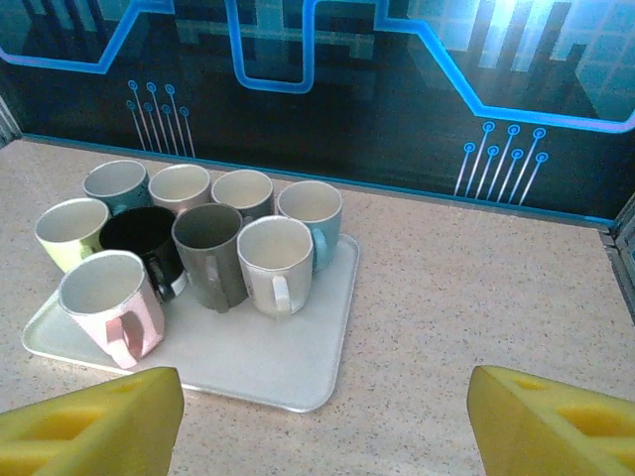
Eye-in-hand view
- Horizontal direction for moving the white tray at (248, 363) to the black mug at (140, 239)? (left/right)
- left
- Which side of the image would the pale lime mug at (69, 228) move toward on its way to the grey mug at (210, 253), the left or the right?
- right
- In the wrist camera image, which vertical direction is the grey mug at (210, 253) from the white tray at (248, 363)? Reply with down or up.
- up
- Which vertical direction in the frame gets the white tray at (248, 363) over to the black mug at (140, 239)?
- up
